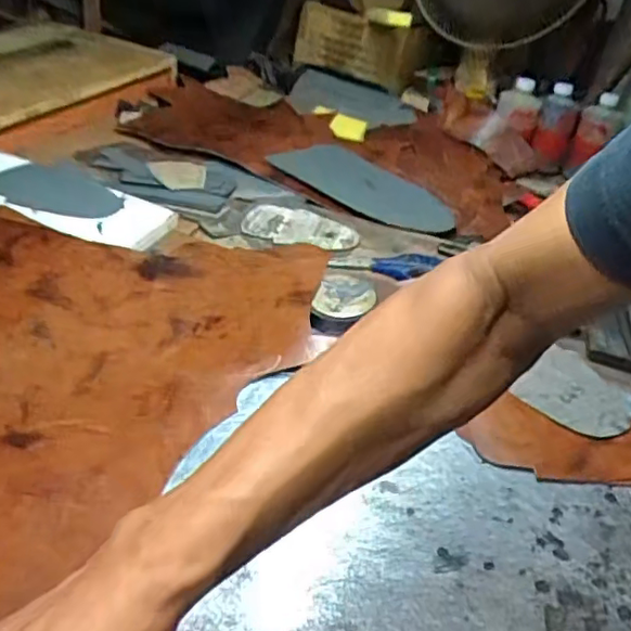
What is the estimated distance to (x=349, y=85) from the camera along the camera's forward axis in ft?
4.228

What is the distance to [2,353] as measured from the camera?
1.793 ft

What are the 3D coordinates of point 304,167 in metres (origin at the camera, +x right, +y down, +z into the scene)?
(-0.018, -0.231, 1.013)

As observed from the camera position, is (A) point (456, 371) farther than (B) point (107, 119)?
No

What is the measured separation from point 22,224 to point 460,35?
887 millimetres

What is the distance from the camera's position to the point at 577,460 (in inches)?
20.62

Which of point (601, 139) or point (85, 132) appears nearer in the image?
point (85, 132)

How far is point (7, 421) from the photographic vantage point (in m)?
0.499

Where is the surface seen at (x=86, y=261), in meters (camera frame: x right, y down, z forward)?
(-0.234, -0.055, 0.662)

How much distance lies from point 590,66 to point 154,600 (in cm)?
168.2

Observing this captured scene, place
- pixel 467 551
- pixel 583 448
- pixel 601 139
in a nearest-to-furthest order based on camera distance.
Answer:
pixel 467 551 < pixel 583 448 < pixel 601 139

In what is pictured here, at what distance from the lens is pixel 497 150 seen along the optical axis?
113.8cm

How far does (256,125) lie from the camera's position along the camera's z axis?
113.0 cm

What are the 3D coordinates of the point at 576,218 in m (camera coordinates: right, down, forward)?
(0.117, -0.044, 0.292)

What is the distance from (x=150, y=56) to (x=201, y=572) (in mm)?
1107

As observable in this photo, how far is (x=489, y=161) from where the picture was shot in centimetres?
111.0

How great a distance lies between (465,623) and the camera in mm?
406

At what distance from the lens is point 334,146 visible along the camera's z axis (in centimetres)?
110.5

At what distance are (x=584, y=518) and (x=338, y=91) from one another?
100.9cm

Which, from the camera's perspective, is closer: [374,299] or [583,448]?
[583,448]

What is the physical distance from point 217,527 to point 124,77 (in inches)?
38.98

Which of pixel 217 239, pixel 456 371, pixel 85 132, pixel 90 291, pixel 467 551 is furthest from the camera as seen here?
pixel 85 132

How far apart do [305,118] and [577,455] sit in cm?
86.5
